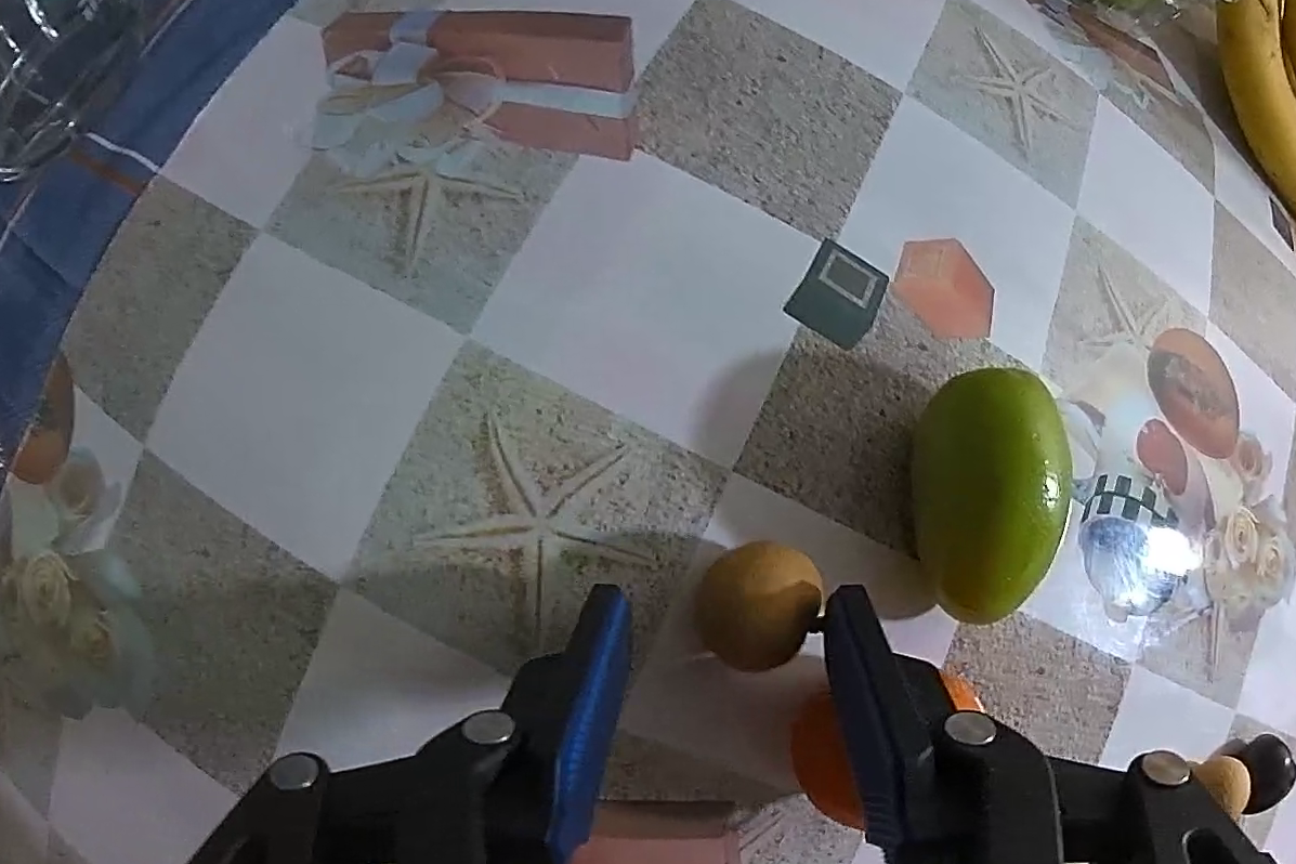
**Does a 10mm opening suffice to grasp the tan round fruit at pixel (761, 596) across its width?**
no

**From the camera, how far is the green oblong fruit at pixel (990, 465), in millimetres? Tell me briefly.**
Approximately 122mm.

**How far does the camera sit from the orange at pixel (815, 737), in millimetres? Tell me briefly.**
It's about 113mm away.

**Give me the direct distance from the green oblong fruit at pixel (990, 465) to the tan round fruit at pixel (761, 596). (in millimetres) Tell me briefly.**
About 51mm, straight-line.

